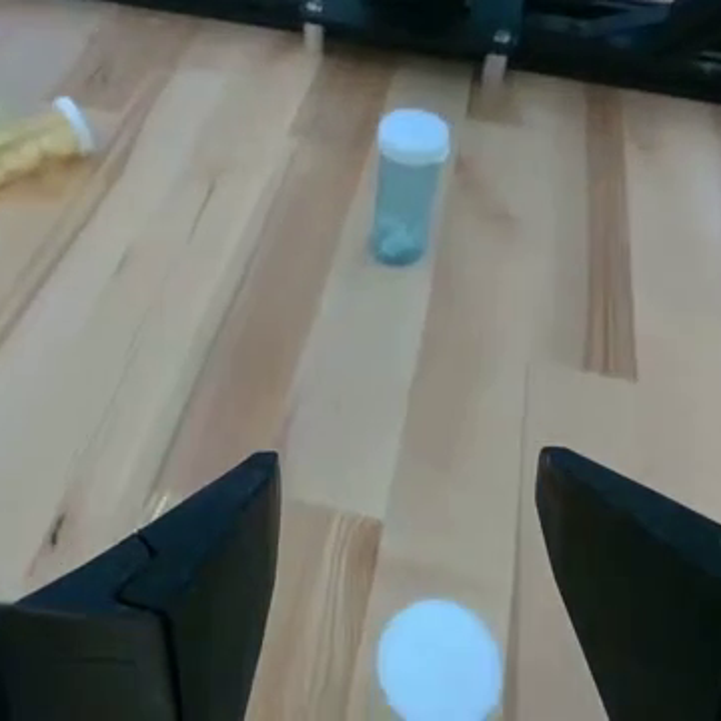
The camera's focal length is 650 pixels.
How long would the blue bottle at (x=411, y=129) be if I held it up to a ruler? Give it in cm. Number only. 6.4
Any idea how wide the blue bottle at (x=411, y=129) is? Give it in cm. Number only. 2.4
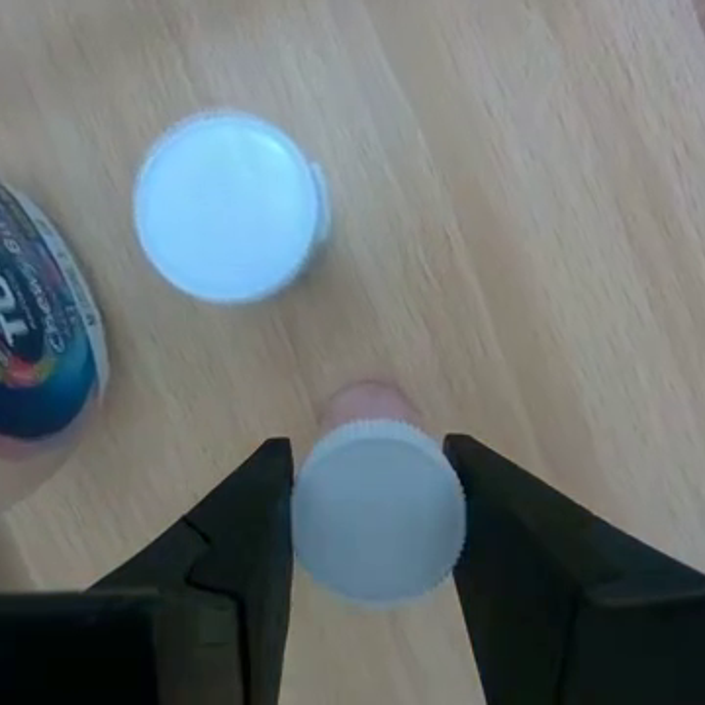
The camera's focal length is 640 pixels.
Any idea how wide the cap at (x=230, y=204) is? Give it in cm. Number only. 2.7
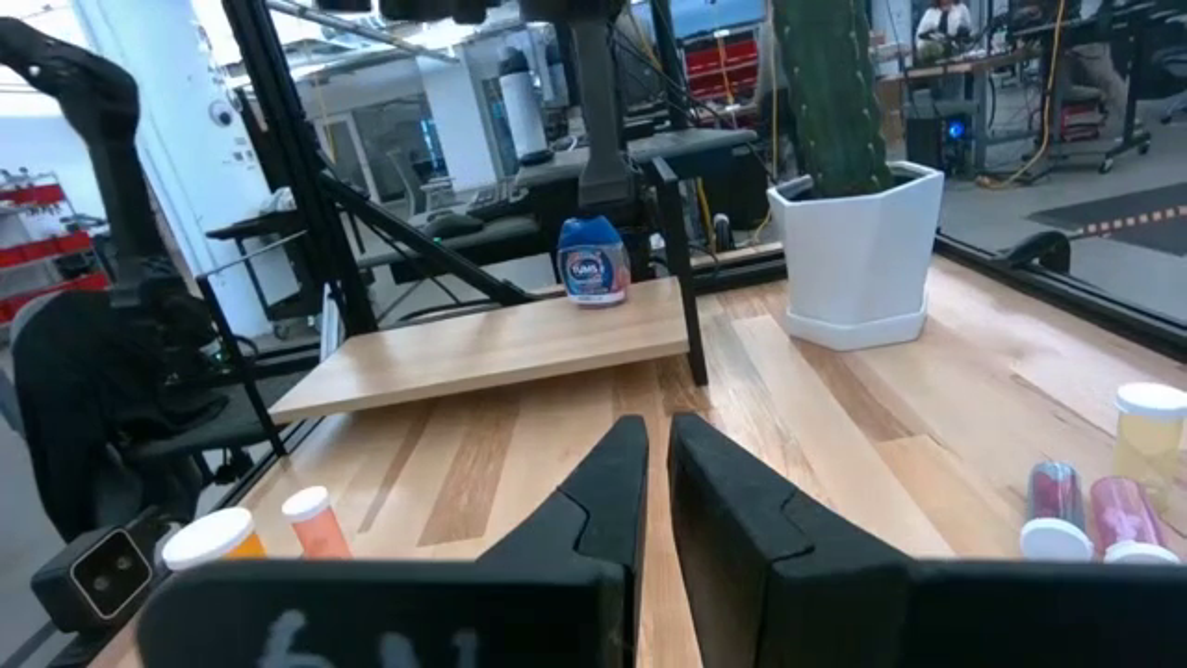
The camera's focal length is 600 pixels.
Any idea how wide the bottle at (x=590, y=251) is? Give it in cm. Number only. 7.7
